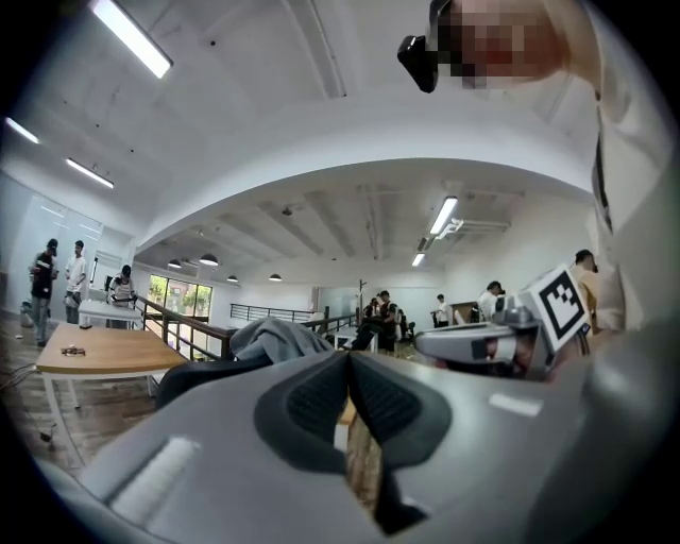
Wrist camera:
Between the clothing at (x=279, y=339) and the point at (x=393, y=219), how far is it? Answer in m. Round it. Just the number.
4.0
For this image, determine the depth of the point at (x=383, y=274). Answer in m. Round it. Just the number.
5.8
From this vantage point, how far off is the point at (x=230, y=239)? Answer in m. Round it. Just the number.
4.8
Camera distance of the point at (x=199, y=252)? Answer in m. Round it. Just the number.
5.2
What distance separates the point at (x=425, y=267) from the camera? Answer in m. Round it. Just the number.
5.5
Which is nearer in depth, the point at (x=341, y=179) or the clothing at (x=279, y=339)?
clothing at (x=279, y=339)
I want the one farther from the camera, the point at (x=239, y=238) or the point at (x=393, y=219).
point at (x=239, y=238)
